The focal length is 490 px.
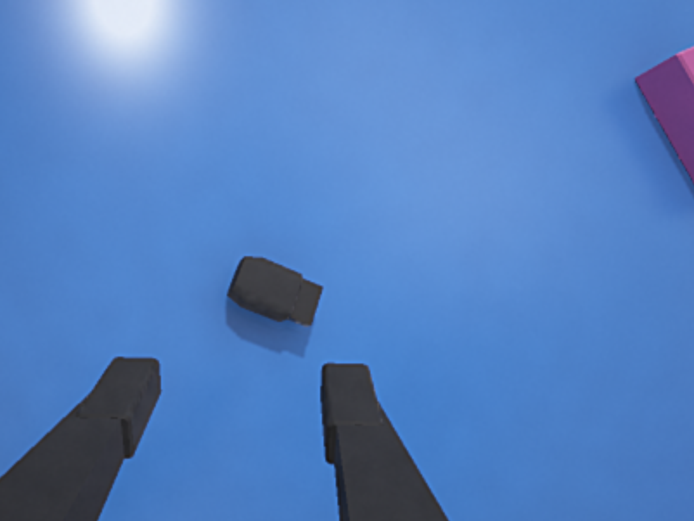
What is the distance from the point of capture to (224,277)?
175 millimetres

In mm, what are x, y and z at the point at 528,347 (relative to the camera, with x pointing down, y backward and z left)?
(37, -226, -77)

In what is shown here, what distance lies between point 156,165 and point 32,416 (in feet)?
0.301

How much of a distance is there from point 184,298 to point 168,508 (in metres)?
0.066

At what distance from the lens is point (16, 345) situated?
0.469 ft

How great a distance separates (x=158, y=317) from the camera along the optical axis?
16.3 cm

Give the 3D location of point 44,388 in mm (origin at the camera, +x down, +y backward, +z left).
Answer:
(40, -144, 94)

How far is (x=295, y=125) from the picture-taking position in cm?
20.1

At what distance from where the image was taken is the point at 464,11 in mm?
256

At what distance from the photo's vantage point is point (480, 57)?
25.3 centimetres

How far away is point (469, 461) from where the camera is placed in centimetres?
20.2

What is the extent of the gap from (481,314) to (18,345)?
176mm

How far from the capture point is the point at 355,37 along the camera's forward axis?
22.3 centimetres
